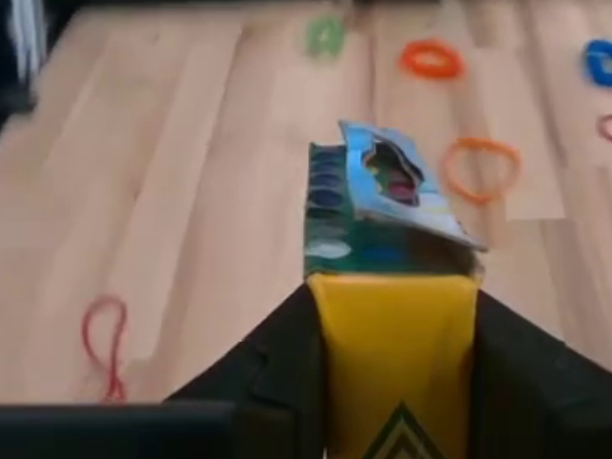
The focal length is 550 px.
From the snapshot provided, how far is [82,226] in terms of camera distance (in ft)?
1.376

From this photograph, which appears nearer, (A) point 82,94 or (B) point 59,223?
(B) point 59,223

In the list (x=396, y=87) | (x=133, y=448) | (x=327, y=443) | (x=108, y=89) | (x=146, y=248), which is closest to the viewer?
(x=133, y=448)

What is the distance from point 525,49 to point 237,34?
285 mm

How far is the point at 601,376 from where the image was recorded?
6.5cm

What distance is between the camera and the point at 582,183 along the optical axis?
15.13 inches

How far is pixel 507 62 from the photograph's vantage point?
47.7 cm

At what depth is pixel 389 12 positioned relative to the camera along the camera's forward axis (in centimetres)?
54.7

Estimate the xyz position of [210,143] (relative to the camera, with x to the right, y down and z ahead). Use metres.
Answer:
(-0.079, -0.073, 0.458)

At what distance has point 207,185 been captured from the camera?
42.9 centimetres

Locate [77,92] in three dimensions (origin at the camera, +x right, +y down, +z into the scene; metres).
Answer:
(-0.214, -0.130, 0.521)

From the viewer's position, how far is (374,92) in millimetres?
473

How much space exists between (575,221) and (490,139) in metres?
0.096

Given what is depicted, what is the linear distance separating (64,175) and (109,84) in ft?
0.382

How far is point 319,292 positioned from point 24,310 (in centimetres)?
35.4

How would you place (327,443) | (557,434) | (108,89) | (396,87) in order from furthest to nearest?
(108,89)
(396,87)
(327,443)
(557,434)

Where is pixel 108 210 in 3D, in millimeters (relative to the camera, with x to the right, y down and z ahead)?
(-150, -15, 426)

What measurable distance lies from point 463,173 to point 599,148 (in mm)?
110

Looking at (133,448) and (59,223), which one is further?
(59,223)

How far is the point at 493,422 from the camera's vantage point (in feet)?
0.252

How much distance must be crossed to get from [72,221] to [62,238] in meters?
0.015

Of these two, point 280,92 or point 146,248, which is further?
point 280,92

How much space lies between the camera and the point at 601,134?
1.350 ft
